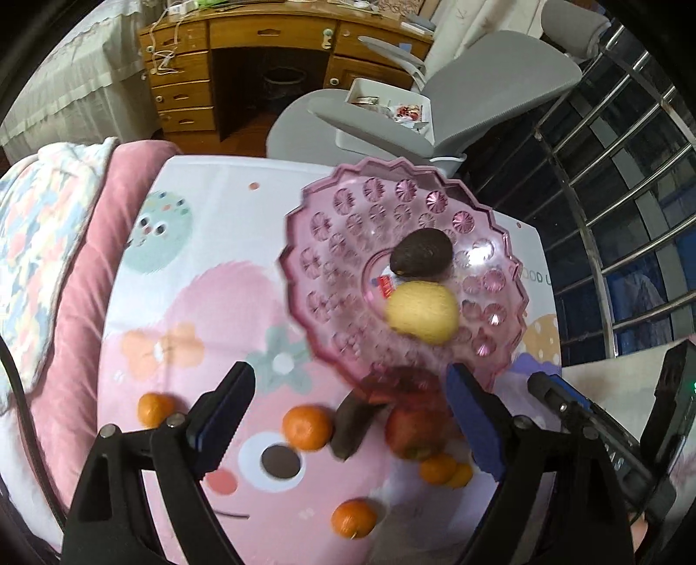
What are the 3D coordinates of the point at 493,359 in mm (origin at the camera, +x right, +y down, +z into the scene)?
(152, 67, 243)

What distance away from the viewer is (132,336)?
226mm

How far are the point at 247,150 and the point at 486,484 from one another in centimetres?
147.5

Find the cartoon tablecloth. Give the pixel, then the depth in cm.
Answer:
[207, 243], 27.9 cm

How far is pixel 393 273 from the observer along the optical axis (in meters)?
0.312

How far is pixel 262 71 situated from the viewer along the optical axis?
3.277ft

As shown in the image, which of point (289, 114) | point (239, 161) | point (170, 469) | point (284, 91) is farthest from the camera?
point (284, 91)

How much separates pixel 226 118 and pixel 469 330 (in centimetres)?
144.2

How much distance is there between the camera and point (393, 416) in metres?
0.229

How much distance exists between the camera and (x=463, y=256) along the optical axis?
0.319 meters

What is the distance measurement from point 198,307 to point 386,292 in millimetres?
210

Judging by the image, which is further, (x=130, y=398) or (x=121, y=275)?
(x=121, y=275)

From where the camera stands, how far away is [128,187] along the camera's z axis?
1.309 ft

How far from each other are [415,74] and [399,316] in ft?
2.876

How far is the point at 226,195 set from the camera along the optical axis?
0.303 meters

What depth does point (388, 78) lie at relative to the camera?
2.571 ft

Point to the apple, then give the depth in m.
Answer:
[414, 430], 0.209 m

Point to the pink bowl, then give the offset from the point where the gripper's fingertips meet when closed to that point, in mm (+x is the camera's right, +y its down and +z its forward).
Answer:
(343, 243), offset (-3, -92, 160)

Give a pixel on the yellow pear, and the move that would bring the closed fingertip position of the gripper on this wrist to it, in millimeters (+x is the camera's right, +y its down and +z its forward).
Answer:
(421, 309), offset (70, -21, 111)

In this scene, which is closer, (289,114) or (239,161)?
(239,161)

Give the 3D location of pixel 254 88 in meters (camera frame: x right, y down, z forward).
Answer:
(-0.511, -1.147, 1.088)

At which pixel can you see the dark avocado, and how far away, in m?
(419, 252), 0.271 m
